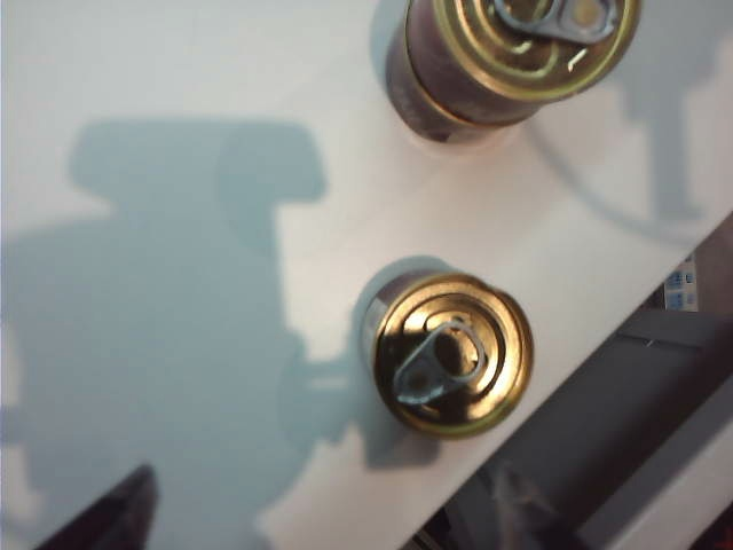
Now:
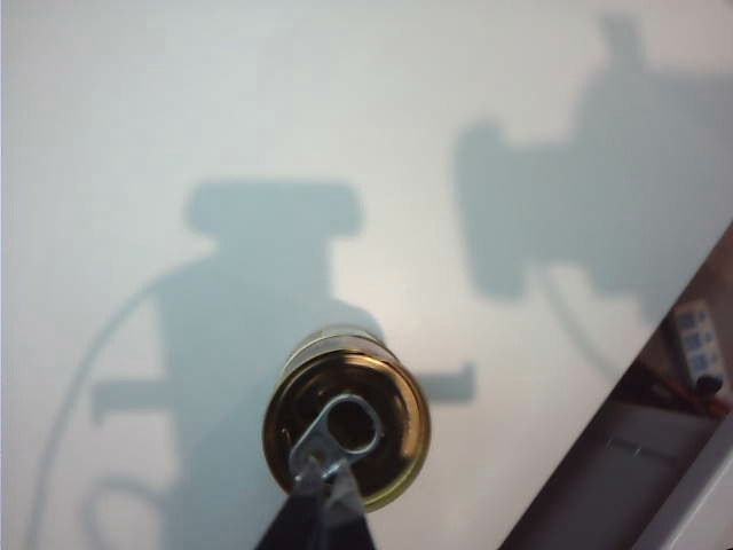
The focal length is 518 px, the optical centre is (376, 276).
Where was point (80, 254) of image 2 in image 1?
out of view
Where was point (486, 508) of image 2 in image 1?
[594, 292]
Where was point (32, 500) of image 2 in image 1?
out of view
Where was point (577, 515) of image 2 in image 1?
[571, 403]
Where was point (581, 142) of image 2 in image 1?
out of view
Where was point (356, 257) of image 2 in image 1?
out of view
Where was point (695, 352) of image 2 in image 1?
[674, 291]
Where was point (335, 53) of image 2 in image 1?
out of view
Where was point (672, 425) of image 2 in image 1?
[692, 322]
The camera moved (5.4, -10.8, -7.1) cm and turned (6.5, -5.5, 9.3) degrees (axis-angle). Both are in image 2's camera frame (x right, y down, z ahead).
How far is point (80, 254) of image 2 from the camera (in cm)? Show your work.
Same point in image 1: out of view, so can't triangulate
Depth ~ 26.6 cm
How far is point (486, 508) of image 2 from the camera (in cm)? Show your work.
Same point in image 1: (594, 292)
Lens distortion: small
With the camera's turn undone = (594, 292) rotated by (-6.5, 5.5, -9.3) degrees = (661, 311)
Parallax in y = 311 - 508 = -197 px
Pixels from centre = 311 - 276 = 35 px
Depth = (focal length * move down - pixels from centre * move ahead) / parallax = (518 * (-10.8) - 35 * (-7.1)) / (-197) = (-5594.4 - (-248.5)) / (-197) = -5345.9 / (-197) = 27.1 cm
